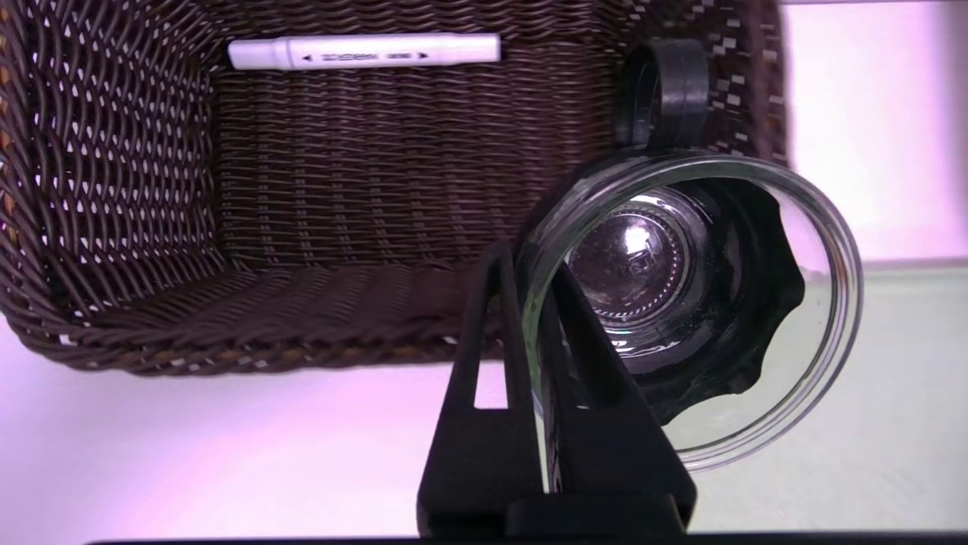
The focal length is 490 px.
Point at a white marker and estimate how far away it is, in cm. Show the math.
Position in the image: (364, 51)
Opposite edges: (228, 55), (501, 47)
Apparent size = √((501 − 228)² + (55 − 47)²) = 273 px
Physical size ≈ 15.2 cm
Depth = focal length × physical size / apparent size = 490 × 15.2 / 273 = 27.3 cm
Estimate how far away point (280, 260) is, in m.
0.28
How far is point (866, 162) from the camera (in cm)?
29.5
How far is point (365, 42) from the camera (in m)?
0.27
